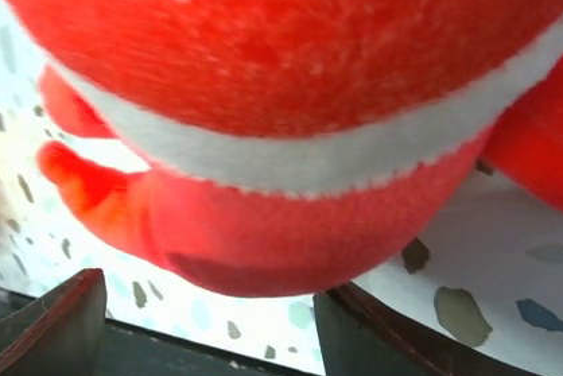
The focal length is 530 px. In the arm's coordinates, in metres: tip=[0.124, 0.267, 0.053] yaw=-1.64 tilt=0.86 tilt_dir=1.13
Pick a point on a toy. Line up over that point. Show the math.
Toy: pixel (311, 54)
Going straight down, the gripper lands at: (301, 226)
Gap right in the image ≈ 0.053 m
Gap up in the image ≈ 0.084 m
Image right, in the arm's axes = (cos(yaw), sin(yaw)) = (cos(-1.64), sin(-1.64)) = (-0.069, -0.998)
Image up, in the arm's axes = (-sin(yaw), cos(yaw)) = (0.998, -0.069)
Move = gap right * image right + gap up * image up = 0.053 * (-0.069, -0.998) + 0.084 * (0.998, -0.069) = (0.080, -0.059) m
New position = tip + move = (0.124, 0.267) + (0.080, -0.059) = (0.204, 0.208) m
Length of the move = sqrt(0.080^2 + (-0.059)^2) = 0.099 m
Lined up to begin with (within 0.02 m)? 0.099 >= 0.02, so no
